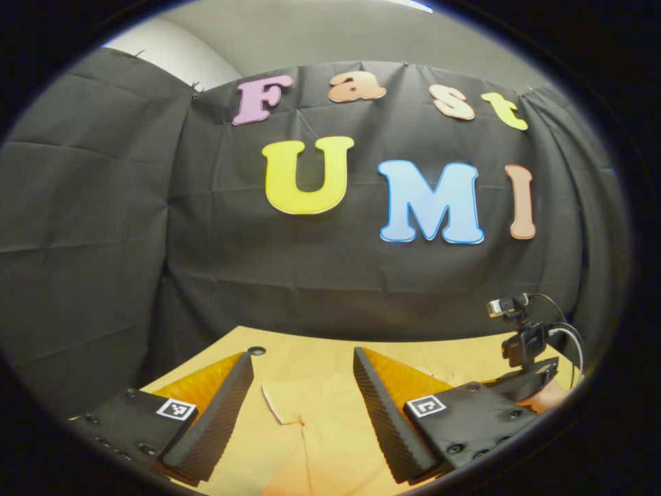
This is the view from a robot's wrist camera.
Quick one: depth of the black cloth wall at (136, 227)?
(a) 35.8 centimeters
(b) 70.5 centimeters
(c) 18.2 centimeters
b
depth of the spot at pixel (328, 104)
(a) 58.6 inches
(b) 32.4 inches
b
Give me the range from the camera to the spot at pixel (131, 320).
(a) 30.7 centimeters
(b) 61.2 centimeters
b
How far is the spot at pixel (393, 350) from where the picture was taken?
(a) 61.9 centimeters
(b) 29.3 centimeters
a
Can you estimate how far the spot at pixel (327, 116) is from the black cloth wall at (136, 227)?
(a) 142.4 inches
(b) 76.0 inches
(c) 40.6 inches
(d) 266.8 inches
c
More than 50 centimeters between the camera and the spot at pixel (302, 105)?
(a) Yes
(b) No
a
